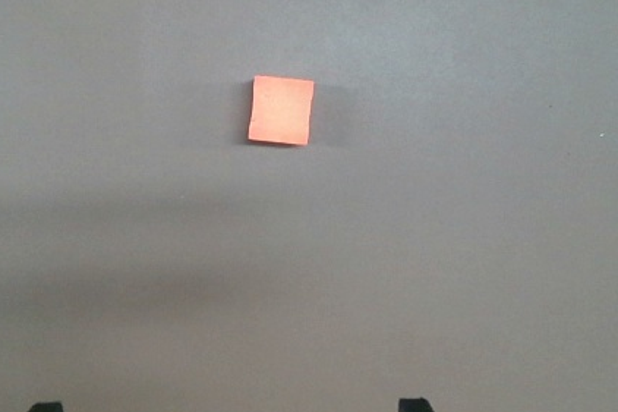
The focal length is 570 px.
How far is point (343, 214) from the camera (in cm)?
63.4
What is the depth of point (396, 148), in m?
0.620
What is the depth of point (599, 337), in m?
0.653
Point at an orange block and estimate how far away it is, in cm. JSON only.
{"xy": [281, 112], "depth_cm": 56.9}
